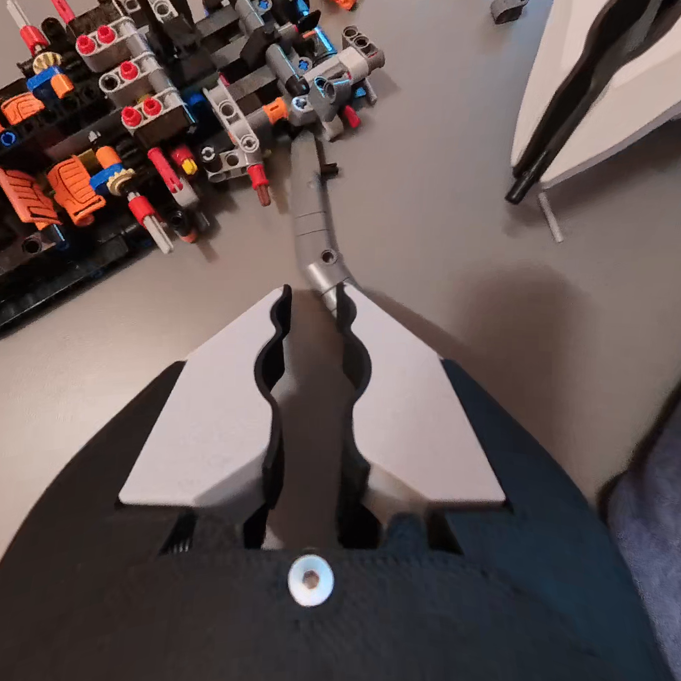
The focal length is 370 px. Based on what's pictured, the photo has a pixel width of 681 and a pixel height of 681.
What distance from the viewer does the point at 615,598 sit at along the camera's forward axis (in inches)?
2.19

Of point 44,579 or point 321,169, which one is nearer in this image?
point 44,579

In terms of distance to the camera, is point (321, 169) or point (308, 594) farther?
point (321, 169)

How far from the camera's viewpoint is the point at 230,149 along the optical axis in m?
0.150

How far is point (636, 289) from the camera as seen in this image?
176 mm

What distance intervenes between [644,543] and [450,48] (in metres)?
0.224

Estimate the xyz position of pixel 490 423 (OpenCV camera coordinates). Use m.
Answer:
(0.031, 0.017, 0.080)

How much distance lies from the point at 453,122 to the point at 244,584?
0.637 feet

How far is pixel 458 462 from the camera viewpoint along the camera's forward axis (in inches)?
2.83

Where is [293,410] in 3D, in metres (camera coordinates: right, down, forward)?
(-0.021, 0.029, 0.155)

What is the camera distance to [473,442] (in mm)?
76

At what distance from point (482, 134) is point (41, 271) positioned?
0.657 ft

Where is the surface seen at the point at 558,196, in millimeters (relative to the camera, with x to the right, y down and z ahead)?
(99, -68, 176)

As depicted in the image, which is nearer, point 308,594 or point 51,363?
point 308,594

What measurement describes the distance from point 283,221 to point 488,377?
113 mm

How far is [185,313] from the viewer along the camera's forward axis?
15.2cm

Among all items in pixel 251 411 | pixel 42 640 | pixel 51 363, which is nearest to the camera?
pixel 42 640

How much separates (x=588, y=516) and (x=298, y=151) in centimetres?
15.9

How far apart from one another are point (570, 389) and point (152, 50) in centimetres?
21.7

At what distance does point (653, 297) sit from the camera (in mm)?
177

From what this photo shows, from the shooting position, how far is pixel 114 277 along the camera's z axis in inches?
5.90

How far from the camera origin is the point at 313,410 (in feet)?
0.511

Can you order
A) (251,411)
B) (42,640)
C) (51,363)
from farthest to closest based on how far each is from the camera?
(51,363), (251,411), (42,640)
